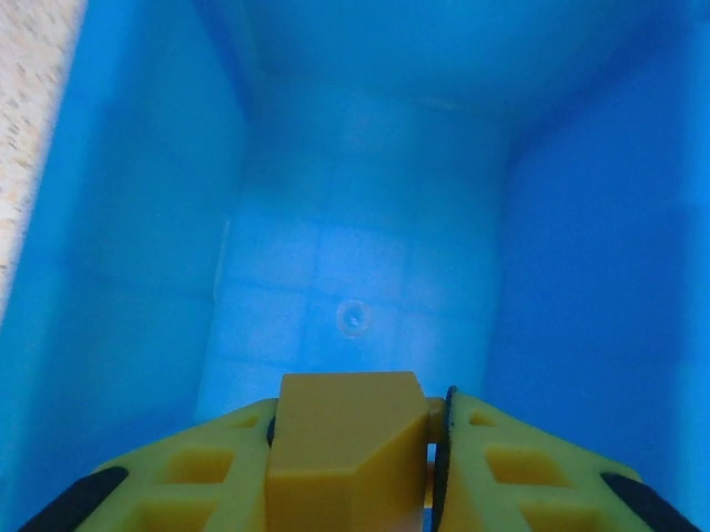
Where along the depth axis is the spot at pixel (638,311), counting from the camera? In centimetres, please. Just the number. 10.8
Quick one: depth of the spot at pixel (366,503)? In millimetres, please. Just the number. 64
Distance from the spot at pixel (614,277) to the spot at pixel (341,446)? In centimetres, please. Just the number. 9.4
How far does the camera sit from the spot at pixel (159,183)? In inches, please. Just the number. 4.9
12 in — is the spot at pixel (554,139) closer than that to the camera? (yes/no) yes
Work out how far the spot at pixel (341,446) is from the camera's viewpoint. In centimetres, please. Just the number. 6.6
